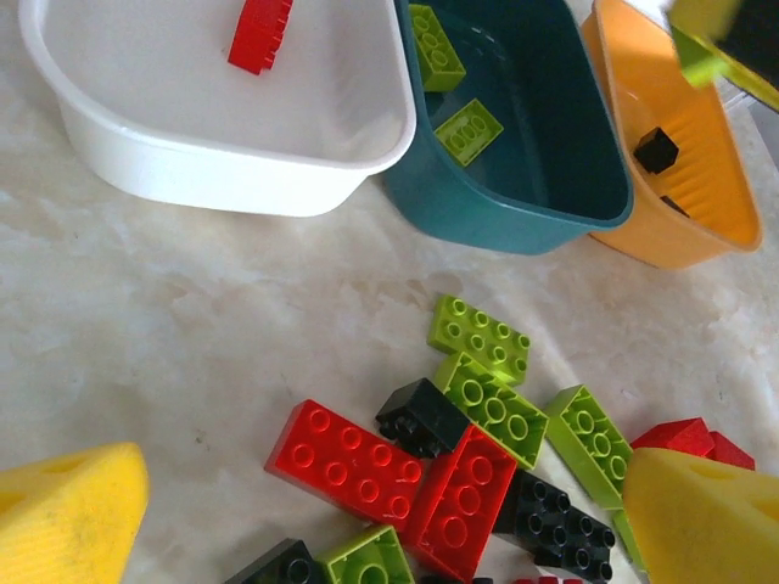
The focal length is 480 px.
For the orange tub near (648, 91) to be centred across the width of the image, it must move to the left.
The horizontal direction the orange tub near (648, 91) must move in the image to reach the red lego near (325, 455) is left.
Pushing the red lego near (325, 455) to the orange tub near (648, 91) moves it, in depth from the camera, farther
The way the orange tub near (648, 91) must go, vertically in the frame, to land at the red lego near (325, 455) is down.
